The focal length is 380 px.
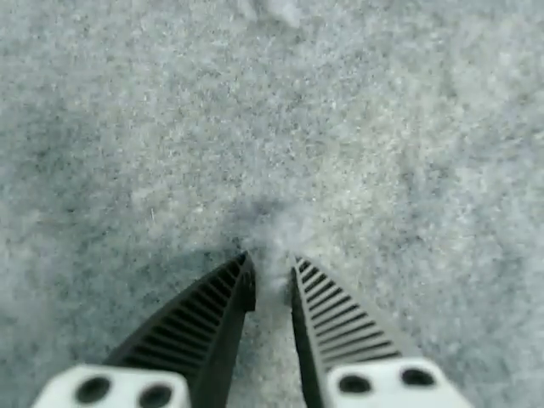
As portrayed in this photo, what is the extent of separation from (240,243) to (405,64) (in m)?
0.084

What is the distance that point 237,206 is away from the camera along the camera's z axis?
0.137m

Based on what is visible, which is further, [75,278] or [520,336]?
[75,278]

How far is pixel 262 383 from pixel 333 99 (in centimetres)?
10.2

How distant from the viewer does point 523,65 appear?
0.125 meters

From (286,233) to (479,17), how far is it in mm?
97

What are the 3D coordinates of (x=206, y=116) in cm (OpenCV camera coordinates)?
(-2.4, -3.2, 14.2)

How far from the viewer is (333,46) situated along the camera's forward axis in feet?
0.443

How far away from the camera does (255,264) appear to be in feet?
0.437

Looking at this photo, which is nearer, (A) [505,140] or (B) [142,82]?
(A) [505,140]

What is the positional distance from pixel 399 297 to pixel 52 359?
130mm

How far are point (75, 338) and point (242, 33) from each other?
129 mm

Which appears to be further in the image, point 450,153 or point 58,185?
point 58,185

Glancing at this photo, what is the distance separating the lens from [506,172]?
0.407ft

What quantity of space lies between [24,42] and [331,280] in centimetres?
15.4

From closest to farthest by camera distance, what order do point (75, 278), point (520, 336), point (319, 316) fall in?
point (319, 316) → point (520, 336) → point (75, 278)

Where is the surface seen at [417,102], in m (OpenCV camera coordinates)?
(0.049, -0.034, 0.130)

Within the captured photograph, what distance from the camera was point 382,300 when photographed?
0.418 feet

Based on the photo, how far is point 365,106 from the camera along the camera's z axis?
0.132 metres

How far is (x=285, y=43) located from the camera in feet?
0.453

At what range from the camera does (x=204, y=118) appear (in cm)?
14.2

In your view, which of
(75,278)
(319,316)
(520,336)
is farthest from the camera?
(75,278)

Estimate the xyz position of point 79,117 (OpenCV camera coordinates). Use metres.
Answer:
(-0.075, -0.033, 0.150)
